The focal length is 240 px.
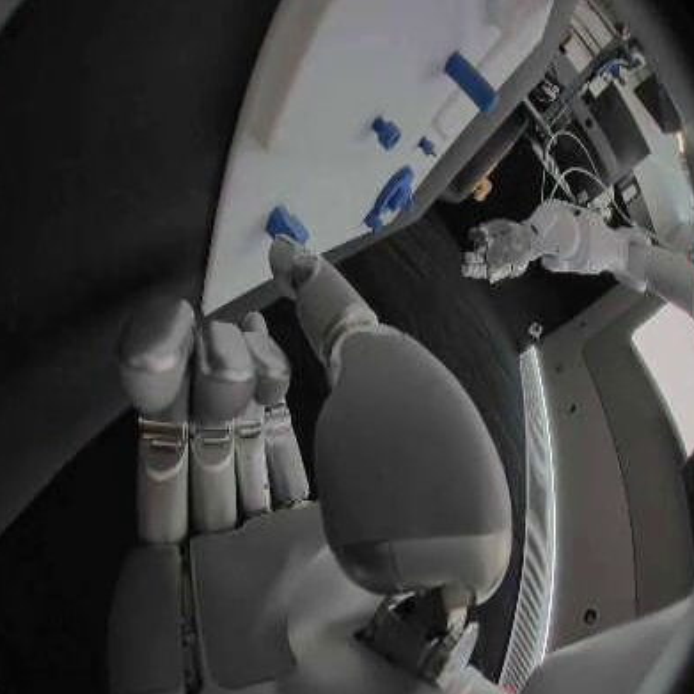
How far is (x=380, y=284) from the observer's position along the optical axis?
1247 mm

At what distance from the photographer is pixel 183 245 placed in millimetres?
101

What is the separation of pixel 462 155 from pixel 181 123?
0.656m

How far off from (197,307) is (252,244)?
0.181 ft

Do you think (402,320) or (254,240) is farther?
(402,320)

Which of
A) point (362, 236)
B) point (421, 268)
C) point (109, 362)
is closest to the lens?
point (109, 362)

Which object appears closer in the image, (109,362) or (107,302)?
(107,302)

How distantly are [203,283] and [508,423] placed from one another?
6.917 ft

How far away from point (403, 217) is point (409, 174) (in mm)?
328

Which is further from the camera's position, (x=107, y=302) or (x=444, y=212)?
(x=444, y=212)

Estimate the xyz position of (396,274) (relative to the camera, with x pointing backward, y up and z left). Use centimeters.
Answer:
(-138.7, 34.3, -29.7)

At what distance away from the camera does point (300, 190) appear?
0.141m

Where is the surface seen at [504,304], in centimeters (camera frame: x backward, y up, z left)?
(-252.8, 42.0, -188.2)

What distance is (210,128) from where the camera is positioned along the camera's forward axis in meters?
0.070

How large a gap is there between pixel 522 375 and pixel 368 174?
2930 mm

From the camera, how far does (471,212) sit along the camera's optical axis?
2.348 m

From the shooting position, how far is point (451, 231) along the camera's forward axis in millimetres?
2543

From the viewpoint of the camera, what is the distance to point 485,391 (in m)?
1.552

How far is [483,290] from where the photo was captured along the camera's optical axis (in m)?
2.490

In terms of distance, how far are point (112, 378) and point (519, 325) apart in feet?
10.795

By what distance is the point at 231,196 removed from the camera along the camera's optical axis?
0.098 meters

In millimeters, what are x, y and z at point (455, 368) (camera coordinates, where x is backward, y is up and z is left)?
(-1392, -96, -663)

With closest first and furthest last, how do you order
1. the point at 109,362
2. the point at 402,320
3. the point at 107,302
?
the point at 107,302 < the point at 109,362 < the point at 402,320
